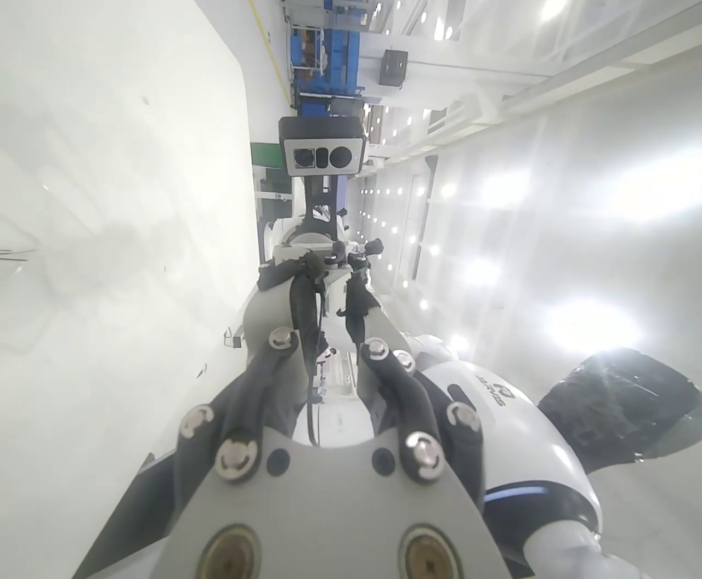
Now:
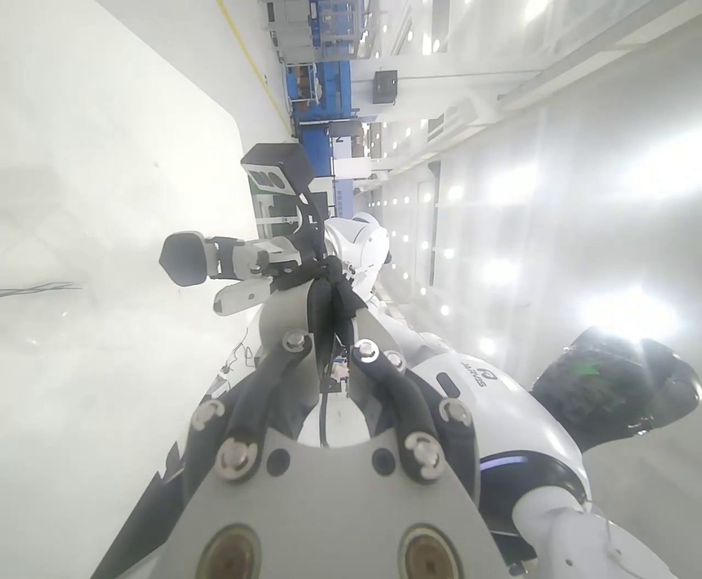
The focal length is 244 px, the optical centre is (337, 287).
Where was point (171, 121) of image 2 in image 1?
[165, 47]
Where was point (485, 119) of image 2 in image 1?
[487, 119]
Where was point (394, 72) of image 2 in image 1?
[404, 54]
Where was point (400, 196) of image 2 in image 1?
[393, 186]
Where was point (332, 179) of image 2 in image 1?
hidden
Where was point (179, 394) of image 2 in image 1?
[156, 397]
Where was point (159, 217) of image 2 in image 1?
[142, 172]
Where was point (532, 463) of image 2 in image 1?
[552, 494]
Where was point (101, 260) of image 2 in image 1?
[57, 222]
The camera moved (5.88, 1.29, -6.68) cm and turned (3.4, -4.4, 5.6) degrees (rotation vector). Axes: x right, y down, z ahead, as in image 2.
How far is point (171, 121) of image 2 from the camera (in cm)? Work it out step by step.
Match in image 1: (165, 47)
Lens distortion: small
Without the rotation = (165, 47) rotated by (-3.4, 4.4, -5.6) degrees = (180, 100)
Disparity in y = 100 - 121 = -21 px
Pixels from centre = 100 - 287 = -187 px
Depth = (focal length * move down - pixels from centre * move ahead) / disparity = (244 * 1.29 - (-187) * (-6.68)) / (-21) = (314.76 - 1249.16) / (-21) = -934.4 / (-21) = 44.5 cm
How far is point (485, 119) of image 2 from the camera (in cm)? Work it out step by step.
Match in image 1: (487, 119)
Lens distortion: small
Without the rotation = (487, 119) rotated by (-3.4, 4.4, -5.6) degrees = (490, 118)
Disparity in x = 490 - 485 = 5 px, too small to triangulate
Estimated depth: about 432.7 cm
